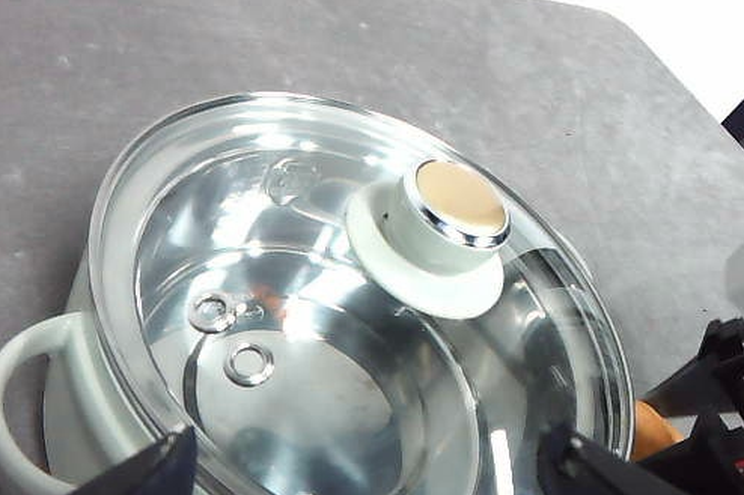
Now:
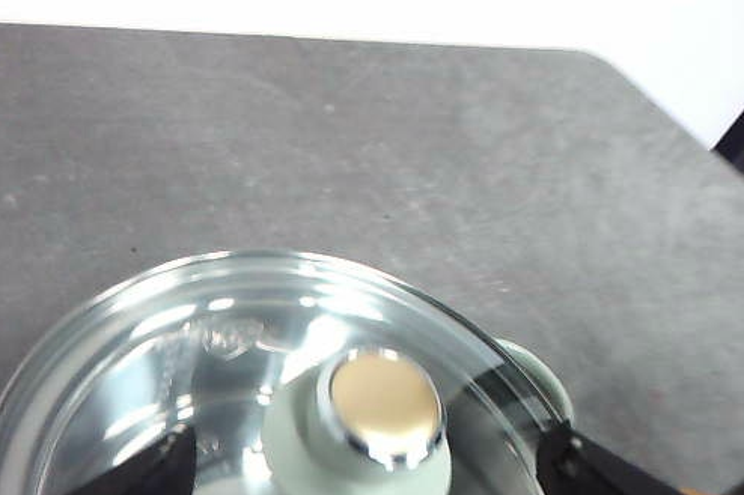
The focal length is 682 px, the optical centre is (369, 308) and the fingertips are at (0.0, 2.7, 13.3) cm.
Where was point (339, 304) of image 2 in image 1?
[398, 167]
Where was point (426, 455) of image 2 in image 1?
[492, 245]
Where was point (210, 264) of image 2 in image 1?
[287, 102]
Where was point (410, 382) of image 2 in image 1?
[482, 191]
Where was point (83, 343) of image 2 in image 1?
[178, 145]
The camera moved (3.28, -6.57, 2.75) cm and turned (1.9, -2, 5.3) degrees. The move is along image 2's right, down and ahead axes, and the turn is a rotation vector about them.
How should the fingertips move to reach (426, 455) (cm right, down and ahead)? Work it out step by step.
Same point in image 1: (492, 245)
Lens distortion: small
Corrected for the turn = (492, 245) rotated by (-1.9, 2, -5.3) degrees = (511, 255)
Shift in y = 255 − 455 = -200 px
Pixels from centre = 255 − 308 = -53 px
Depth = (focal length × move down − pixels from centre × move ahead) / shift = (682 × (-6.57) − (-53) × 2.75) / (-200) = (-4480.74 − (-145.75)) / (-200) = -4334.99 / (-200) = 21.7 cm
Right of the camera = (x − centre x) × depth / focal length = (426 − 369) × 21.7 / 682 = 1.8 cm
Down from the camera = (y − centre y) × depth / focal length = (455 − 308) × 21.7 / 682 = 4.7 cm
Offset = (right, down, depth) − fingertips = (1.8, 4.7, 21.7) − (0.0, 2.7, 13.3) = (1.8, 2.0, 8.4) cm
Is that point where the fingertips would close? no
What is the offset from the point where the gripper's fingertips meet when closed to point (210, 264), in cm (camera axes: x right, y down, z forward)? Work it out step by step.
Same point in image 1: (287, 102)
Lens distortion: small
Corrected for the turn = (287, 102) rotated by (-1.9, 2, -5.3) degrees = (294, 134)
Shift in y = 134 − 264 = -130 px
Pixels from centre = 134 − 308 = -174 px
Depth = (focal length × move down − pixels from centre × move ahead) / shift = (682 × (-6.57) − (-174) × 2.75) / (-130) = (-4480.74 − (-478.5)) / (-130) = -4002.24 / (-130) = 30.8 cm
Right of the camera = (x − centre x) × depth / focal length = (210 − 369) × 30.8 / 682 = -7.2 cm
Down from the camera = (y − centre y) × depth / focal length = (264 − 308) × 30.8 / 682 = -2.0 cm
Offset = (right, down, depth) − fingertips = (-7.2, -2.0, 30.8) − (0.0, 2.7, 13.3) = (-7.2, -4.7, 17.5) cm
Is that point where the fingertips would close? no
